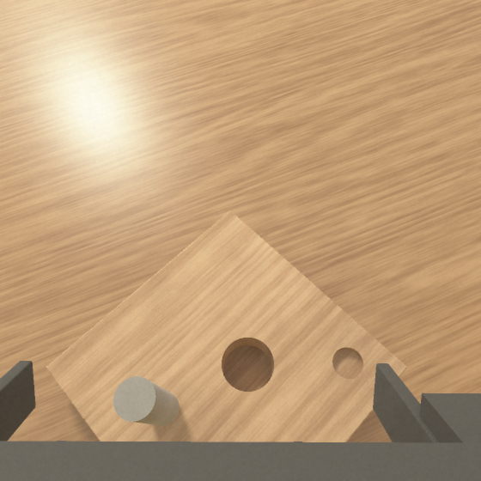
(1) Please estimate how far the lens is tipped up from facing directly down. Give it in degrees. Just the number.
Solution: 26
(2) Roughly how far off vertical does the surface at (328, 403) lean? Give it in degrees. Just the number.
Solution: 90
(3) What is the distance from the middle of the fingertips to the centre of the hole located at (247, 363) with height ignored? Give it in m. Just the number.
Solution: 0.021
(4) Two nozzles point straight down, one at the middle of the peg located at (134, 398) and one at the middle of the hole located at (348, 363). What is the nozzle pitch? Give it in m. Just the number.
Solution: 0.086
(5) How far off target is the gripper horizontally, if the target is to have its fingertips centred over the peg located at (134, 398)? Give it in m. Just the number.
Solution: 0.025
